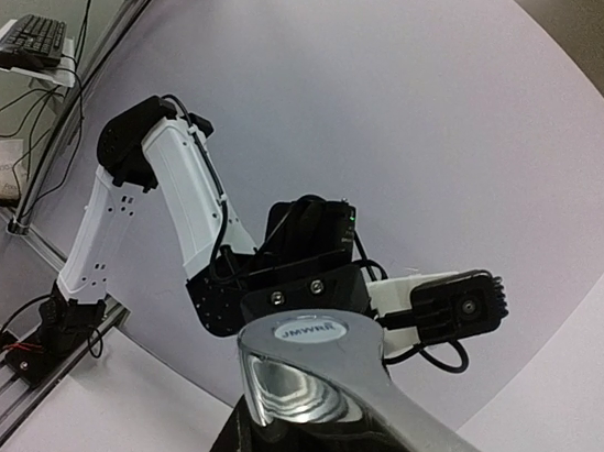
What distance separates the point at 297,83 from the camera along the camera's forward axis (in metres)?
0.592

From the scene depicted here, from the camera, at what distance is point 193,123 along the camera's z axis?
0.414 meters

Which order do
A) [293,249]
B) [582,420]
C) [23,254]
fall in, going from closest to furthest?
[293,249]
[582,420]
[23,254]

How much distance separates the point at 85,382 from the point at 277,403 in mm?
627

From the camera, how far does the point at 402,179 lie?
620 millimetres

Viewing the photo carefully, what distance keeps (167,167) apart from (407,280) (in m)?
0.271

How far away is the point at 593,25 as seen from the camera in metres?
0.823

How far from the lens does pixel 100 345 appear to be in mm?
608

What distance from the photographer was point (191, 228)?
1.134 ft

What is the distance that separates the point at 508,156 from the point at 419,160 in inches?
6.69

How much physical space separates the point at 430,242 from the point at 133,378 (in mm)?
595

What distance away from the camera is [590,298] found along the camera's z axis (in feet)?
2.092

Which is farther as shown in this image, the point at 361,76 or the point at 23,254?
the point at 23,254

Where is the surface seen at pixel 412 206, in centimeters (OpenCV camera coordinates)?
(18.8, -3.4, 63.0)

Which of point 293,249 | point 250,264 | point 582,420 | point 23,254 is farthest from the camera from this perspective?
point 23,254

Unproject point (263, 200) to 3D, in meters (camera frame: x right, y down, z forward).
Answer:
(-0.065, -0.043, 0.642)

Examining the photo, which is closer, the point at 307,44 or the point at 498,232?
the point at 307,44

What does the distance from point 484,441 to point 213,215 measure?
73.4 cm

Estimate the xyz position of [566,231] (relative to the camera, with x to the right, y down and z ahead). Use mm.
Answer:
(519, 13, 622)

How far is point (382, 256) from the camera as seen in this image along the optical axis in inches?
25.74

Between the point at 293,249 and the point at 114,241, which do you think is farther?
the point at 114,241

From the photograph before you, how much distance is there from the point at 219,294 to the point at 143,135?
212mm

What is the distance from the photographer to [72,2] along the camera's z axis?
889 mm
